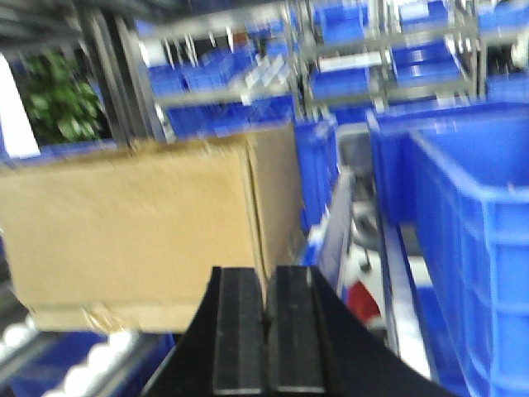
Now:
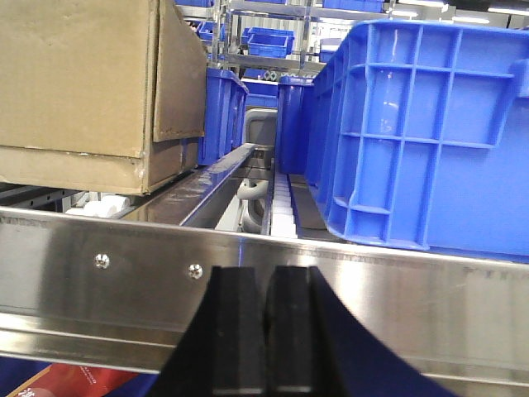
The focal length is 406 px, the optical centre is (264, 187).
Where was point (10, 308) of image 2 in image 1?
out of view
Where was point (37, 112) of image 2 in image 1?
[163, 270]
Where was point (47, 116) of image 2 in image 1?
[172, 272]
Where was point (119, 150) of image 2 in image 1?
hidden
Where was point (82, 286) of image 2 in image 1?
out of view
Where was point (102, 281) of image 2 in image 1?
out of view
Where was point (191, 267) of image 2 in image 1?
out of view
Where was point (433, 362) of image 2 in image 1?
out of view
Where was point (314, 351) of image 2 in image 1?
on the gripper
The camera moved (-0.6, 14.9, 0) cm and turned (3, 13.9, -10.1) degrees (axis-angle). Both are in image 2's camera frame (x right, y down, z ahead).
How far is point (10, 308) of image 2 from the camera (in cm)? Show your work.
Match in image 1: out of view, so can't triangulate
Estimated depth ≈ 25.8 cm
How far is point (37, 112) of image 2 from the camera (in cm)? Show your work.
Match in image 1: (163, 270)
Lens distortion: small
With the camera's turn undone = (163, 270) rotated by (-3, -13.9, 10.1) degrees = (31, 272)
Disparity in y = 272 - 112 = 160 px
Pixels from centre = 272 - 187 = 85 px
Depth = (focal length × move down - pixels from centre × move ahead) / disparity = (406 × 14.9 - 85 × 0) / 160 = (6049.4 - 0) / 160 = 6049.4 / 160 = 37.8 cm
